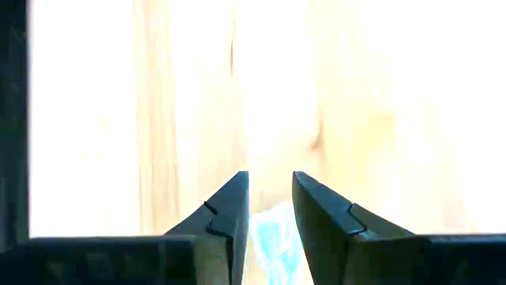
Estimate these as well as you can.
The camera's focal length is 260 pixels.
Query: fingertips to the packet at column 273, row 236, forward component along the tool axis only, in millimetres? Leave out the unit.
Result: 19
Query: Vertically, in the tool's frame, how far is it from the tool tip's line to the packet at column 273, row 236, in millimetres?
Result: down: 45
